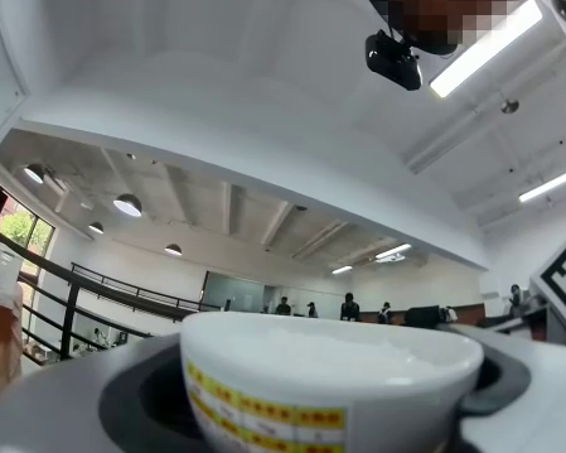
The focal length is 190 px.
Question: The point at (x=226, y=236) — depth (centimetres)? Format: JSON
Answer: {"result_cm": 661.1}

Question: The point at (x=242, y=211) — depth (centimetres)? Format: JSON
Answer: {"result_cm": 562.4}

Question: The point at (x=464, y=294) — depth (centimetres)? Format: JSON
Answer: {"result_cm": 341.1}

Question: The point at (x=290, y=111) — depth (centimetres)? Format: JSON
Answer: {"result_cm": 224.4}

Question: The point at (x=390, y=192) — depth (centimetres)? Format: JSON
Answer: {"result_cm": 230.7}

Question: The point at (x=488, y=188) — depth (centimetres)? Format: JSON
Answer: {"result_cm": 250.3}

